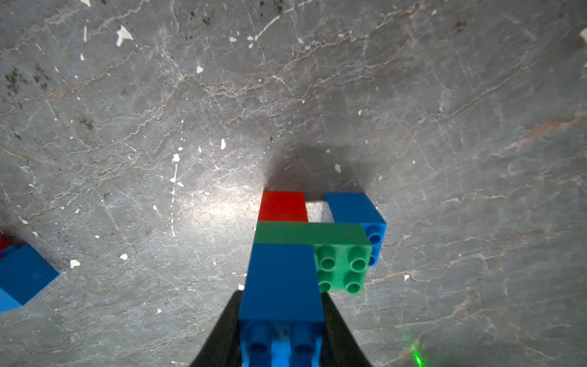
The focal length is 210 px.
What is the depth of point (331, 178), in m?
0.156
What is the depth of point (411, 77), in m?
0.128
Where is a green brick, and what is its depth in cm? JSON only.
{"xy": [343, 247], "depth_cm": 10.8}
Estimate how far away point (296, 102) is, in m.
0.135
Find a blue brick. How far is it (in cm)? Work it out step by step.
Position in the image: (282, 312)
Opposite edges: (241, 305), (321, 305)
Apparent span = 321 - 241 = 80 px
Real span ≈ 3.0 cm
Depth = focal length × real span / apparent span = 210 × 3.0 / 80 = 7.9 cm
